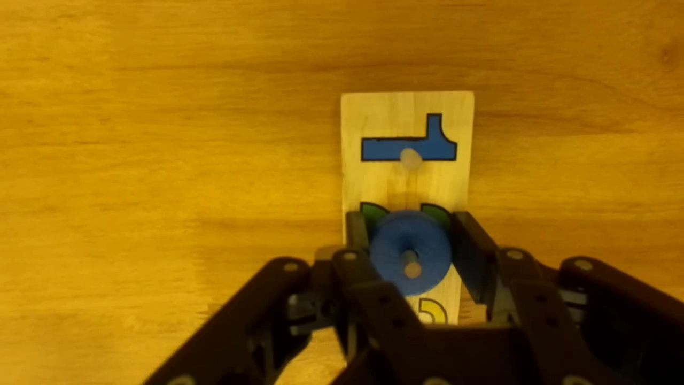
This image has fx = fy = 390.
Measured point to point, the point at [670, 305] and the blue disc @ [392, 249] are 0.084 m apart.
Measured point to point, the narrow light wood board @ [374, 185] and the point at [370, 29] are 0.063 m apart.
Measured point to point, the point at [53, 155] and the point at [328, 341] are 0.154 m apart.
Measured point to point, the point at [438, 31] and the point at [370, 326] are 0.123 m apart.
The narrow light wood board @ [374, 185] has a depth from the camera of 0.165 m.
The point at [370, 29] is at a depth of 0.158 m.
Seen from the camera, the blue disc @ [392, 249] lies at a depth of 0.155 m.
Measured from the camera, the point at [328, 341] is 0.200 m away.
